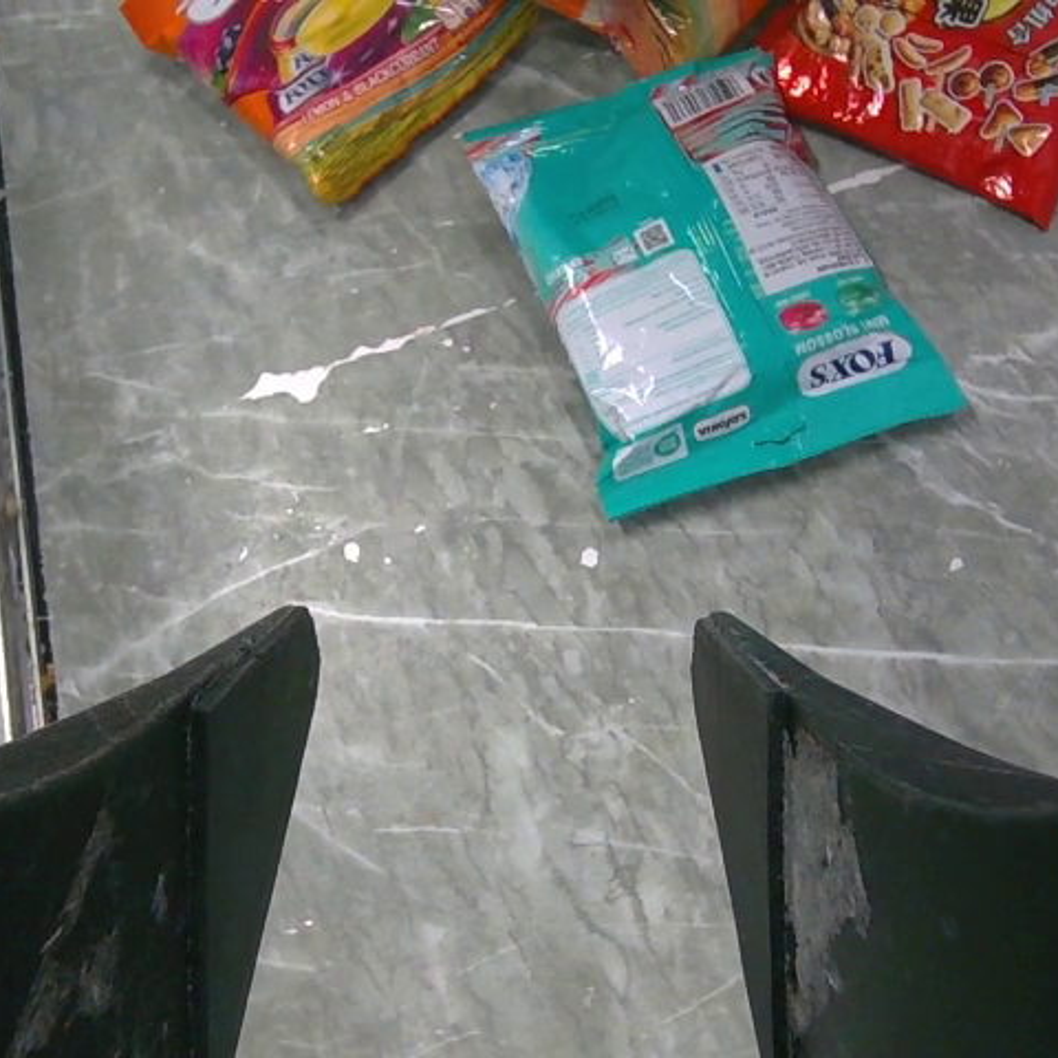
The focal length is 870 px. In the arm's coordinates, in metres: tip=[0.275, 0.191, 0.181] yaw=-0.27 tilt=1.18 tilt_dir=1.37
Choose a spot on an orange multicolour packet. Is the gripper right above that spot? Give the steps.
Orange multicolour packet: at (660, 34)
Spot straight below the gripper: (606, 707)
Offset right in the picture ≈ 0.031 m
Offset up in the picture ≈ 0.273 m
Picture right, in the arm's axes = (cos(yaw), sin(yaw)) = (cos(-0.27), sin(-0.27)) = (0.964, -0.267)
Picture up, in the arm's axes = (-sin(yaw), cos(yaw)) = (0.267, 0.964)
Move = offset right * picture right + offset up * picture up = 0.031 * (0.964, -0.267) + 0.273 * (0.267, 0.964) = (0.103, 0.255) m
Goal = tip + move = (0.275, 0.191) + (0.103, 0.255) = (0.378, 0.446) m
Length of the move = sqrt(0.103^2 + 0.255^2) = 0.275 m
Lined up (within 0.02 m)? 0.275 >= 0.02, so no
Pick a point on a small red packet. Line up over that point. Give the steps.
Small red packet: at (984, 93)
Spot straight below the gripper: (606, 707)
Offset right in the picture ≈ 0.153 m
Offset up in the picture ≈ 0.229 m
Picture right, in the arm's axes = (cos(yaw), sin(yaw)) = (cos(-0.27), sin(-0.27)) = (0.964, -0.267)
Picture up, in the arm's axes = (-sin(yaw), cos(yaw)) = (0.267, 0.964)
Move = offset right * picture right + offset up * picture up = 0.153 * (0.964, -0.267) + 0.229 * (0.267, 0.964) = (0.209, 0.180) m
Goal = tip + move = (0.275, 0.191) + (0.209, 0.180) = (0.484, 0.371) m
Length of the move = sqrt(0.209^2 + 0.180^2) = 0.276 m
Lined up before moving (within 0.02 m)? 0.276 >= 0.02, so no
